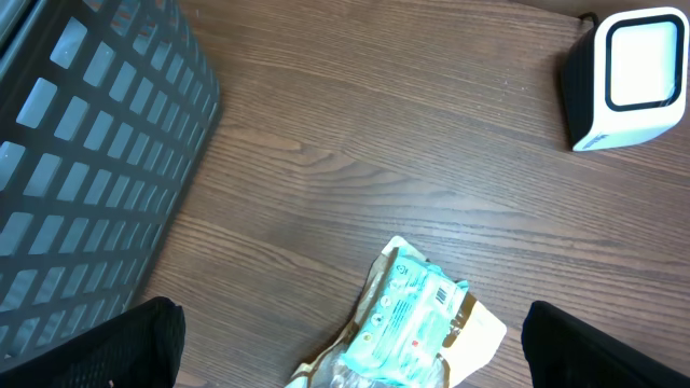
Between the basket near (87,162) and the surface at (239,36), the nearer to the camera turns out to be the basket near (87,162).
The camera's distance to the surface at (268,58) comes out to 44 cm.
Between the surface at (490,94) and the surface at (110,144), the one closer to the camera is the surface at (110,144).
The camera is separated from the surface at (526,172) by 40 cm.
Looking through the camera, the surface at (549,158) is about 40 cm away.
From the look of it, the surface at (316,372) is 35 cm from the camera.
